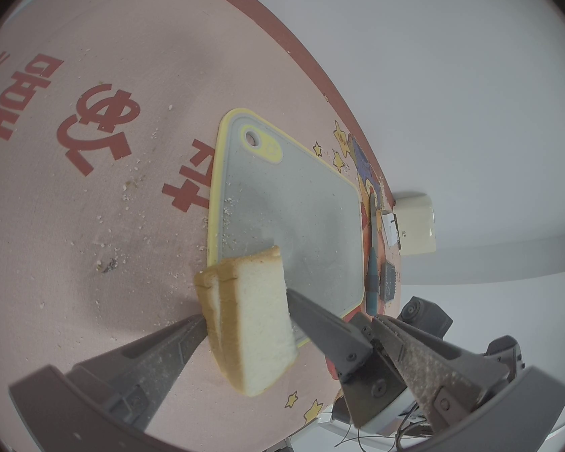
what is distance of the spot at column 379, row 147 to the camera
I need it in inches.

17.7

How far is the spot at column 200, row 360 from where the picture was taken (inches)?

3.0

Report the depth difference of the spot at column 288, row 216 with respect to the spot at column 136, row 220. I need it in inches.

3.0

Need depth of the spot at column 180, row 91 from the camera. I need it in inches.

3.5

